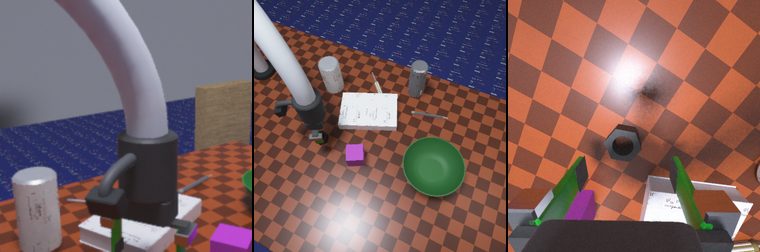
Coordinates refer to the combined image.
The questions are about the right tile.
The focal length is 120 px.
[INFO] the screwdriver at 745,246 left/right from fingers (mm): 189 to the right
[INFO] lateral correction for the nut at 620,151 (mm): 12 to the left
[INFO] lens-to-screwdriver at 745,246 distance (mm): 203
